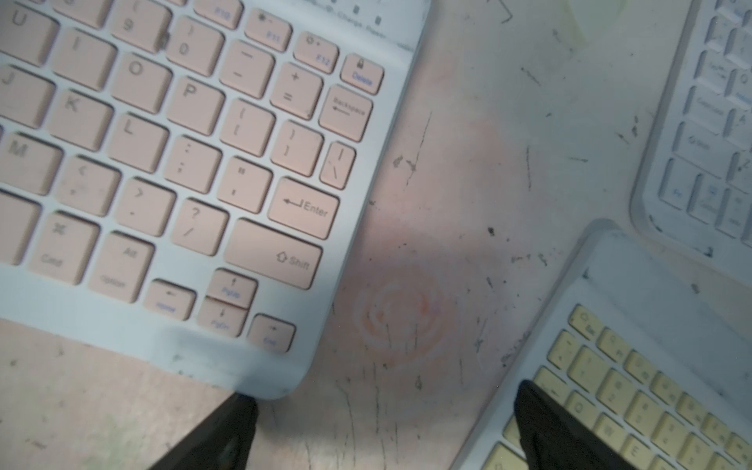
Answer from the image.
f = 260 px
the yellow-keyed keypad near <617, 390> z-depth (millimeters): 116
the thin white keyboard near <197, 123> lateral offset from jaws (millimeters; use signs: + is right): -60
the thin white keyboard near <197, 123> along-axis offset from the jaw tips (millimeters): 30
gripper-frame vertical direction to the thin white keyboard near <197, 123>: up
